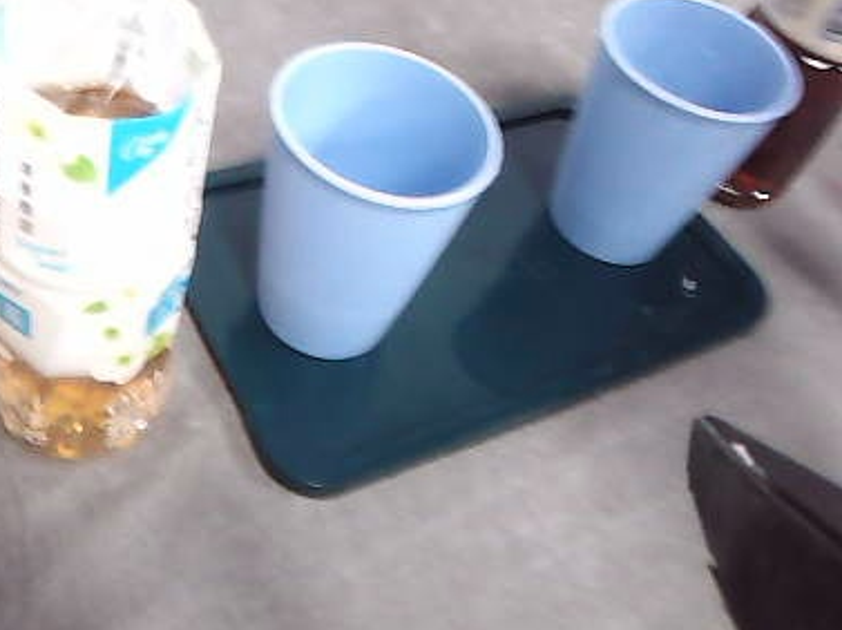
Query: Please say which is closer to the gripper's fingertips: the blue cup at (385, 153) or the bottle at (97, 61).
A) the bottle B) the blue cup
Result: A) the bottle
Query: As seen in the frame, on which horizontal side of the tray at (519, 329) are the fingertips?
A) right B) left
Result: B) left
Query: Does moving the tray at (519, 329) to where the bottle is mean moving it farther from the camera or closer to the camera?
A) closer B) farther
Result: A) closer
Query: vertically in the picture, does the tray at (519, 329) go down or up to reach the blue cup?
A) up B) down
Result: A) up
